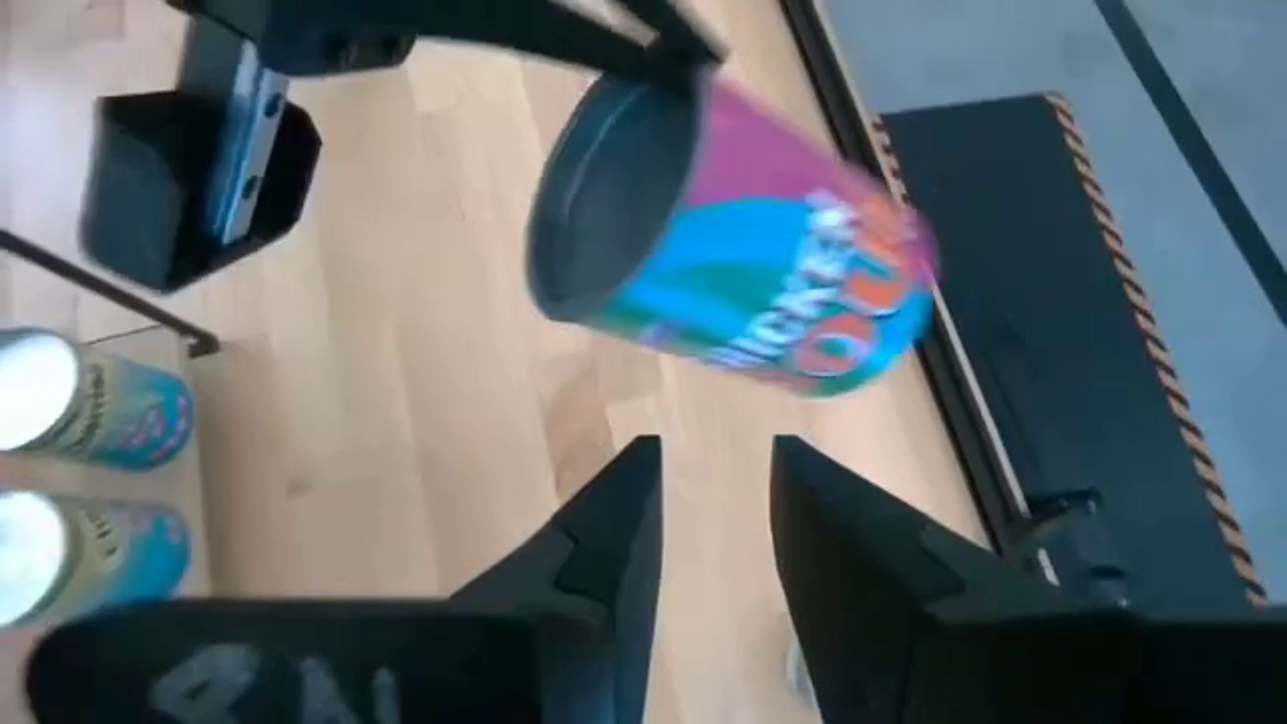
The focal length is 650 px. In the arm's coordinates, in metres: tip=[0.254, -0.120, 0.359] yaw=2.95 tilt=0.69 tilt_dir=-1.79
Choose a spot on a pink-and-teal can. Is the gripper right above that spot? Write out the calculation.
Pink-and-teal can: at (745, 242)
Going straight down, the gripper lands at: (648, 551)
Error right in the image ≈ 0.010 m
Error up in the image ≈ 0.047 m
Image right, in the arm's axes = (cos(yaw), sin(yaw)) = (cos(2.95), sin(2.95)) = (-0.982, 0.190)
Image up, in the arm's axes = (-sin(yaw), cos(yaw)) = (-0.190, -0.982)
Move = error right × image right + error up × image up = 0.010 × (-0.982, 0.190) + 0.047 × (-0.190, -0.982) = (-0.019, -0.044) m
New position = tip + move = (0.254, -0.120) + (-0.019, -0.044) = (0.235, -0.164) m
Distance to move = √((-0.019)² + (-0.044)²) = 0.048 m
Lined up (within 0.02 m)? 0.048 ≥ 0.02, so no
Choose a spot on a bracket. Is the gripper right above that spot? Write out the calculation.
Bracket: at (192, 151)
Going straight down, the gripper lands at: (648, 551)
Error right in the image ≈ -0.106 m
Error up in the image ≈ 0.067 m
Image right, in the arm's axes = (cos(yaw), sin(yaw)) = (cos(2.95), sin(2.95)) = (-0.982, 0.190)
Image up, in the arm's axes = (-sin(yaw), cos(yaw)) = (-0.190, -0.982)
Move = error right × image right + error up × image up = -0.106 × (-0.982, 0.190) + 0.067 × (-0.190, -0.982) = (0.091, -0.086) m
New position = tip + move = (0.254, -0.120) + (0.091, -0.086) = (0.345, -0.206) m
Distance to move = √(0.091² + (-0.086)²) = 0.125 m
Lined up (within 0.02 m)? 0.125 ≥ 0.02, so no
